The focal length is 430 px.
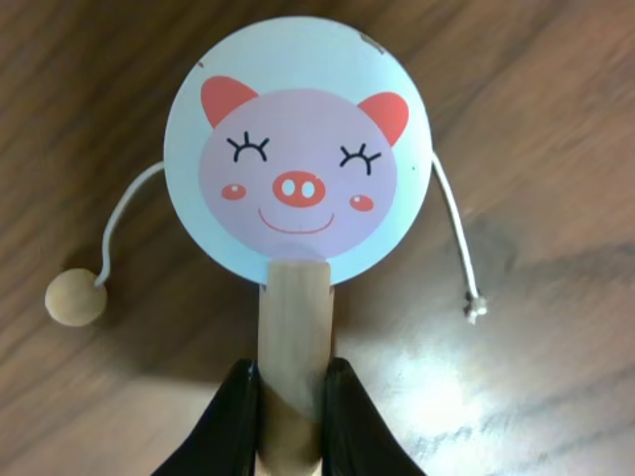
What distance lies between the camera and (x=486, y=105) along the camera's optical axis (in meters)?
0.088

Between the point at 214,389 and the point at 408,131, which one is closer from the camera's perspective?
the point at 408,131

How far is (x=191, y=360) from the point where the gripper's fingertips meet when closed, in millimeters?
24

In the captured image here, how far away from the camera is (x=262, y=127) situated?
0.249ft

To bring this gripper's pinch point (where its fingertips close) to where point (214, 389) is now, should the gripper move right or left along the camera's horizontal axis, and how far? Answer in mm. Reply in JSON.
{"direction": "left", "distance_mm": 17}

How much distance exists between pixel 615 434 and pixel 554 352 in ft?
0.089

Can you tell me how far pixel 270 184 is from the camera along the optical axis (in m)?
0.077

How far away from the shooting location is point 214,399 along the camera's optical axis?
0.076m

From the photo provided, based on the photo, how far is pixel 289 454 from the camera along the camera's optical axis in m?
0.082

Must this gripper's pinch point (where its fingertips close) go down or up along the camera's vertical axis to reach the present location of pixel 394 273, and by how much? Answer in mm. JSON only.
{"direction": "up", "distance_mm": 27}

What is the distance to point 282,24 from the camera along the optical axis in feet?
0.245

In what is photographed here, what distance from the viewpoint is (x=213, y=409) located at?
0.073 metres

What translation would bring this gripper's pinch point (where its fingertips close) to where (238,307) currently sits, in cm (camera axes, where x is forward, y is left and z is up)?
(0.0, 1.1, 1.9)

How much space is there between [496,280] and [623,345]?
3.4cm

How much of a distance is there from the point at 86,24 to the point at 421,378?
0.340ft

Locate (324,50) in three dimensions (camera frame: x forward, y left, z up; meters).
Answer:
(0.075, -0.001, 0.033)

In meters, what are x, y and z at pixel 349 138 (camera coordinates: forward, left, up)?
(0.077, -0.006, 0.018)

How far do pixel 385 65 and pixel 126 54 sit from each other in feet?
0.166

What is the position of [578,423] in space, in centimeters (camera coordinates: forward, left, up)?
(10.5, -6.2, -4.4)

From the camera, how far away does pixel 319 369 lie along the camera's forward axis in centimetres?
8.3

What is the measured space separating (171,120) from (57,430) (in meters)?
0.081

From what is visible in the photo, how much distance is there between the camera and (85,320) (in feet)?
0.304

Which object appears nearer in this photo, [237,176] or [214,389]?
[237,176]
